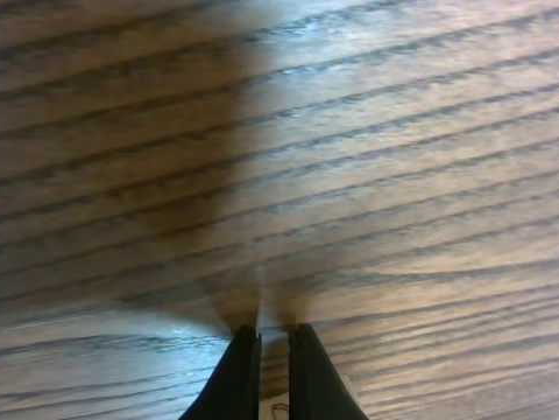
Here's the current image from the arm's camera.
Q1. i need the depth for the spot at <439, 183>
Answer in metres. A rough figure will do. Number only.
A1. 0.09

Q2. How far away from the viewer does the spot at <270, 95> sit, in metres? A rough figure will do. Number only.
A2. 0.08

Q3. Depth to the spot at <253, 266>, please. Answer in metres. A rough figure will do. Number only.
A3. 0.09

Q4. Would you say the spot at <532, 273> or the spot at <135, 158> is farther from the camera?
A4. spot at <532, 273>

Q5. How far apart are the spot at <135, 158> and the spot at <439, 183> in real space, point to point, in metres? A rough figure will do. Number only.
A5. 0.07

